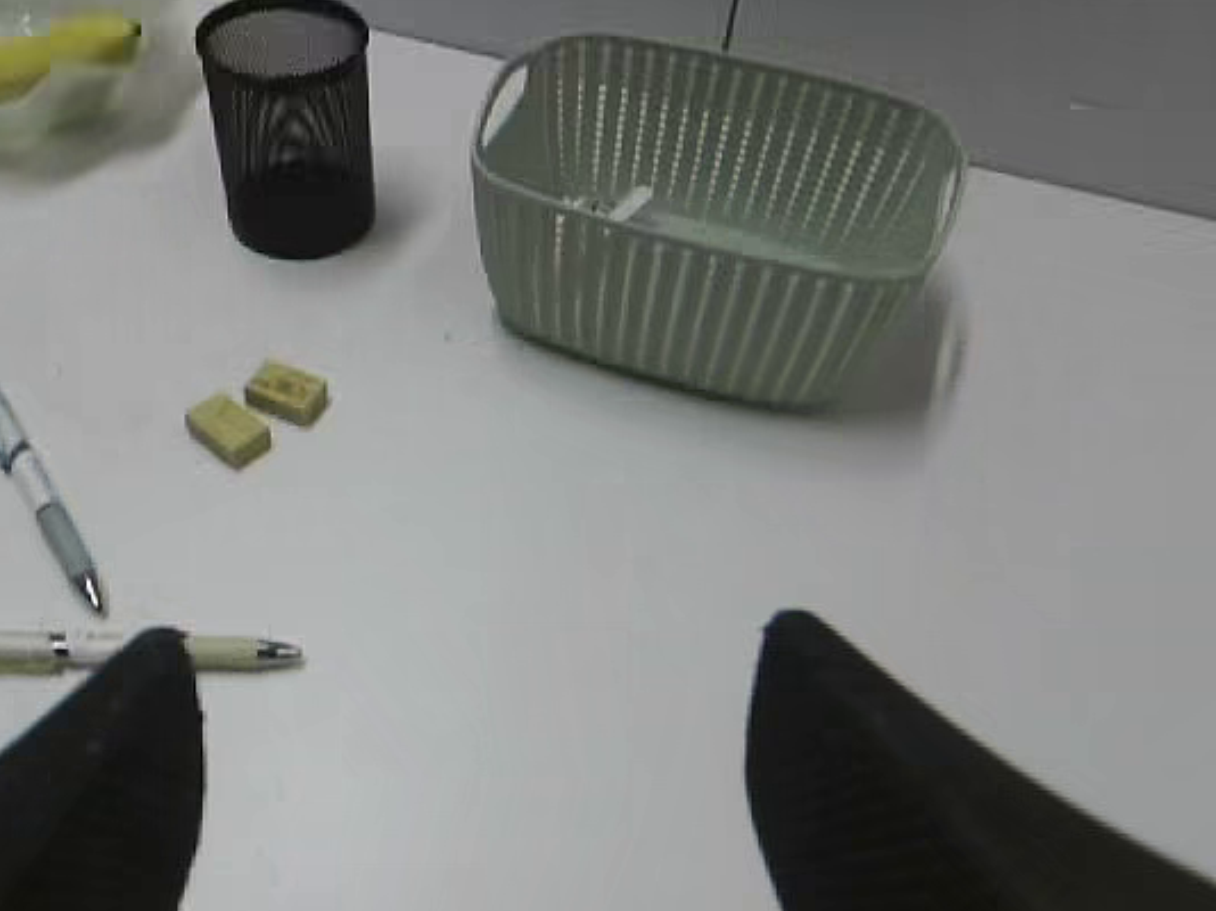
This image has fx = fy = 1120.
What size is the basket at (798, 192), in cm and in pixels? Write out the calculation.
Real size ≈ 20.1 cm
Edge pixels: (475, 163), (926, 275)
Apparent size = √((926 - 475)² + (275 - 163)²) = 465 px
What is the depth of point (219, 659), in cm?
41.7
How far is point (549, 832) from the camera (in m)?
0.38
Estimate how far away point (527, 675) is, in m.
0.42
